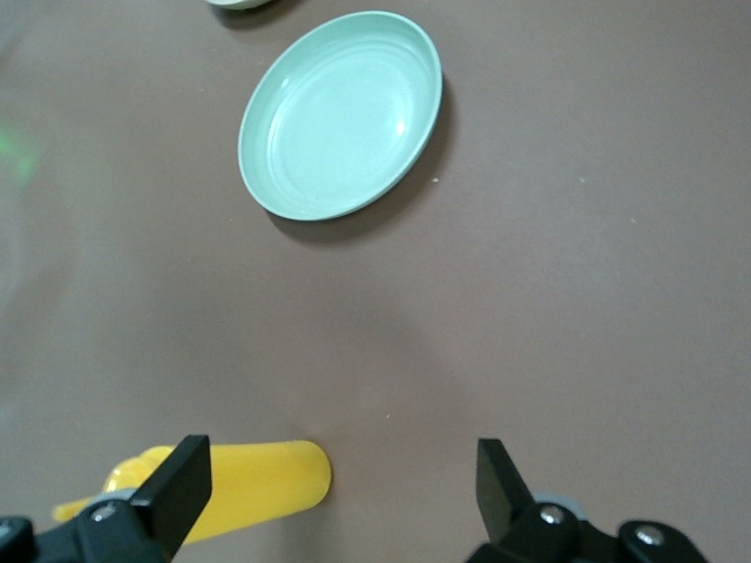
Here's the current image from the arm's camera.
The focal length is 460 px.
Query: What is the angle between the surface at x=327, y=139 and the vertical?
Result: ~89 degrees.
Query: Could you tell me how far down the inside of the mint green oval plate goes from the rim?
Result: ~0.9 inches.
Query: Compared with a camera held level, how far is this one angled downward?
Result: ~60 degrees.
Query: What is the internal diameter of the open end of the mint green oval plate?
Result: ~7.5 inches.
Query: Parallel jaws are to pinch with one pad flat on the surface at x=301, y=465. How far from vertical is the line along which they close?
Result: ~89 degrees.
